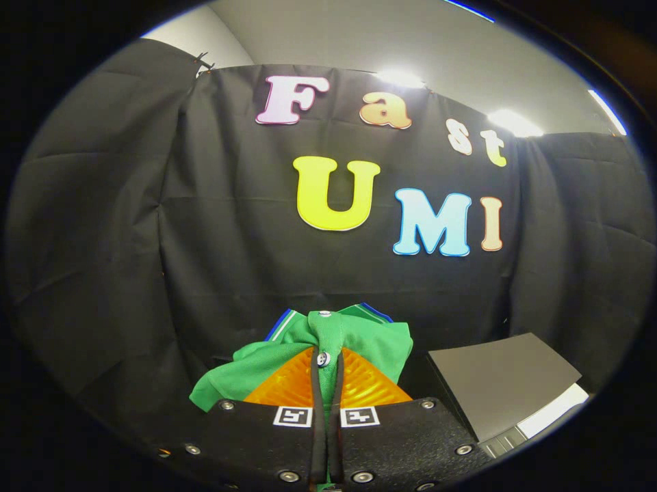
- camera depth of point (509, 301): 87.3 cm
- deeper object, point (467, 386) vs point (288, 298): point (288, 298)
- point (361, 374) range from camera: 9.8 cm
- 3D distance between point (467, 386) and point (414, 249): 64.3 cm
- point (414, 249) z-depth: 83.8 cm
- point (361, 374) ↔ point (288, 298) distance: 71.5 cm
